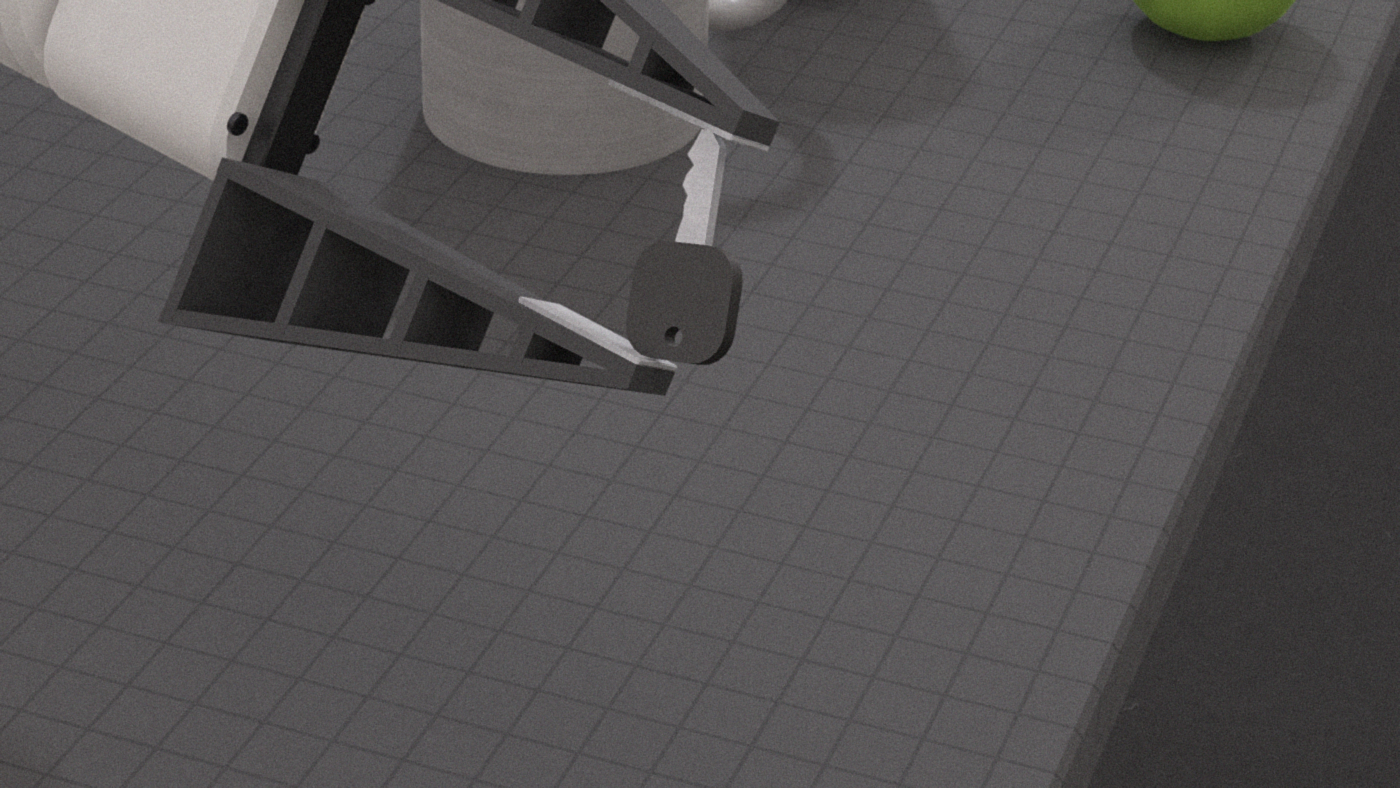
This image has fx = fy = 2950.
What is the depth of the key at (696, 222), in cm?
55.9
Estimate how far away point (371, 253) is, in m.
0.603
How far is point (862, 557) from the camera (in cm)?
69.6
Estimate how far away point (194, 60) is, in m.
0.612
